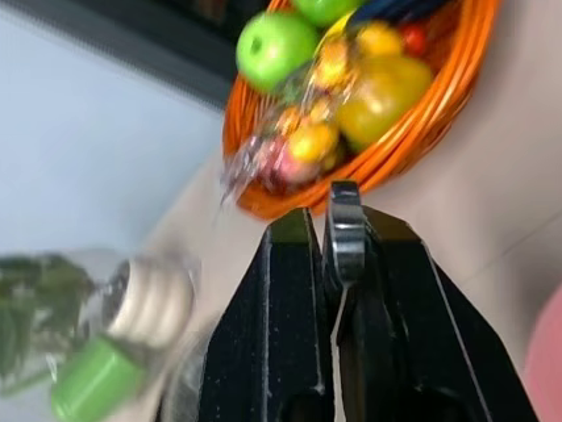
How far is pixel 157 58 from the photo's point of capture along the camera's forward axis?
746 mm

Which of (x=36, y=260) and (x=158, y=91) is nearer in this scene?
(x=36, y=260)

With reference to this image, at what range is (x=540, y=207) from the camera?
0.280 metres

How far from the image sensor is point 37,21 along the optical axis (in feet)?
2.262

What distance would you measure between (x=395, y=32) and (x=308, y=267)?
0.300m

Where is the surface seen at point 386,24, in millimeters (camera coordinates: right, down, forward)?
(68, -121, 333)

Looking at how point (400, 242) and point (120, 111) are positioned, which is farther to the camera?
point (120, 111)

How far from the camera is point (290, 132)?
0.358m

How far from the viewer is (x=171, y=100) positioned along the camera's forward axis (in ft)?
2.598

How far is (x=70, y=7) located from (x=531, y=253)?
0.681 metres

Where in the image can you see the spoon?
(346, 230)

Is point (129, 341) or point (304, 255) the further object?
point (129, 341)

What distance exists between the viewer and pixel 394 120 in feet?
1.030

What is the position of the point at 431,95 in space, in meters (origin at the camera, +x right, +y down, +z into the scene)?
(0.081, -0.063, 0.281)

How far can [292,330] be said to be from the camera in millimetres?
65

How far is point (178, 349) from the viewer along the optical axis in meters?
0.563

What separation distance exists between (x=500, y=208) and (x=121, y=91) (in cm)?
62.5

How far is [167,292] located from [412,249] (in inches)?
19.58
